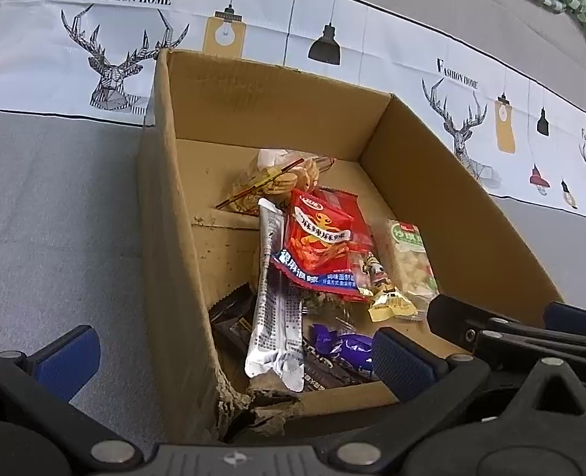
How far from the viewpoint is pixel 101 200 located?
0.36 meters

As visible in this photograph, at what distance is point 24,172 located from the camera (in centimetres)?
34.4

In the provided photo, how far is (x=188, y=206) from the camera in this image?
1.180ft

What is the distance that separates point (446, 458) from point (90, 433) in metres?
0.06

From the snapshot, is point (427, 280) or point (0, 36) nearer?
point (427, 280)

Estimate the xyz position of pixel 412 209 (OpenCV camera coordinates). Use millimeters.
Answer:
(133, -30, 449)

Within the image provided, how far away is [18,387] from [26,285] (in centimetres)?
24.9

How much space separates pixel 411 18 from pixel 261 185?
53.0cm

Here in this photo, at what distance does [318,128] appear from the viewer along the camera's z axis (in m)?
0.47

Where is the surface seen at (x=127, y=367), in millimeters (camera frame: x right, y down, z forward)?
(-113, 92, 266)

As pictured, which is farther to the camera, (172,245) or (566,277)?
(566,277)

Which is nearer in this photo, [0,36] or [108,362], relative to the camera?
[108,362]

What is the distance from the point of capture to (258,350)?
0.25m

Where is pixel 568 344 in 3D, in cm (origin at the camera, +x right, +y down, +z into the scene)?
(10.5, 4.0, 12.9)

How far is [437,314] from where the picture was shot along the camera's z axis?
0.616ft

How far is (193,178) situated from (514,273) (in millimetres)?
308

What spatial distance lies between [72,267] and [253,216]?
16.6 centimetres

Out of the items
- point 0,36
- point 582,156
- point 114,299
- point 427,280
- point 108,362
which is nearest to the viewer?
point 108,362

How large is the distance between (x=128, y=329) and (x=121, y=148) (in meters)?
0.23

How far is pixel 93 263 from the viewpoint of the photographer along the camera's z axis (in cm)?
31.2

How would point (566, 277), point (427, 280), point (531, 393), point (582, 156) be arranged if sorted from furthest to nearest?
point (582, 156) > point (566, 277) > point (427, 280) > point (531, 393)

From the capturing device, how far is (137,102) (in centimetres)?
50.3

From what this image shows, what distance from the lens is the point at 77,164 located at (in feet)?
1.25
